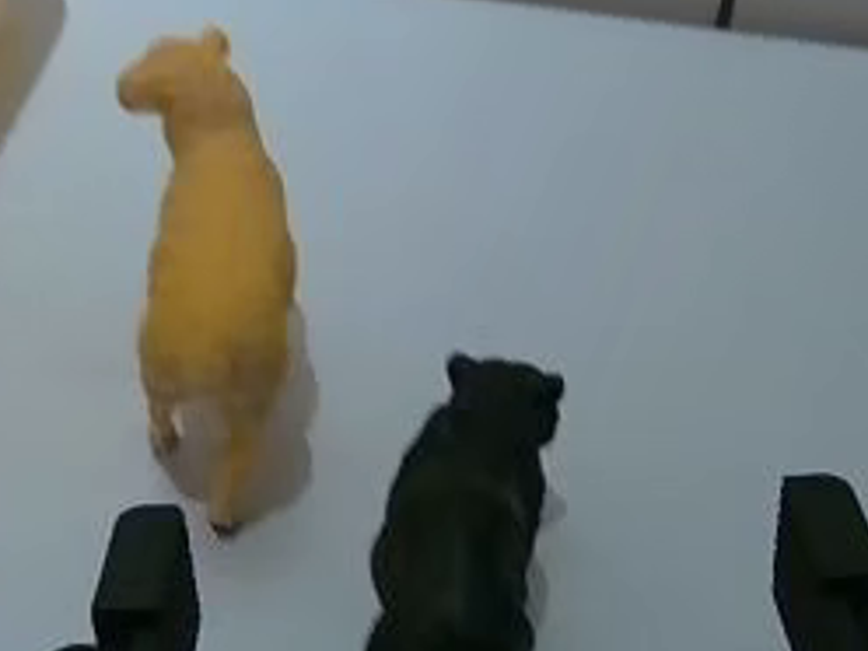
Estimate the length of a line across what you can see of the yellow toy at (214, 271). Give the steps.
True span ~ 10.0 cm
Edge pixels: (198, 37), (233, 529)
Apparent span = sqrt((233 - 198)**2 + (529 - 37)**2) = 493 px
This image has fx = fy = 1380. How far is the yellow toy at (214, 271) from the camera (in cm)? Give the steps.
Depth = focal length * true span / apparent span = 1380 * 10.0 / 493 = 28.0 cm
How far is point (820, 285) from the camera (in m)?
0.356
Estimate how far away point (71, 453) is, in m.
0.285
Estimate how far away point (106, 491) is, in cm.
27.8
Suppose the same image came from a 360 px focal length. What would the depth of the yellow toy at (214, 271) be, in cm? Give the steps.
Depth = focal length * true span / apparent span = 360 * 10.0 / 493 = 7.3 cm
